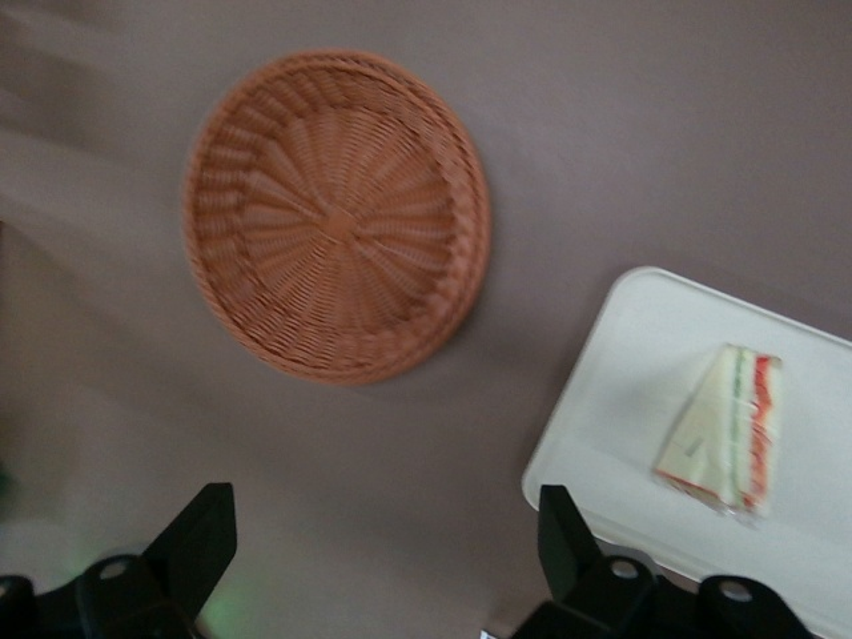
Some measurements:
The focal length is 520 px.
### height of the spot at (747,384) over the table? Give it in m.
0.04 metres

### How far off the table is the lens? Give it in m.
0.50 metres

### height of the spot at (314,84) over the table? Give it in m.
0.04 metres

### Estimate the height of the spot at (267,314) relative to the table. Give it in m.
0.03 metres

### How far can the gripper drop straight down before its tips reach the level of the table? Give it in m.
0.35 metres

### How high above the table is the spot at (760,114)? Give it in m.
0.00 metres

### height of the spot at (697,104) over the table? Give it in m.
0.00 metres

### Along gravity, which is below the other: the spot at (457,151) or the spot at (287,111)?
the spot at (287,111)

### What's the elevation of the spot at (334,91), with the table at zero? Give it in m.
0.03 metres

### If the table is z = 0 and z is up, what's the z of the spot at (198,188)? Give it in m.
0.05 metres

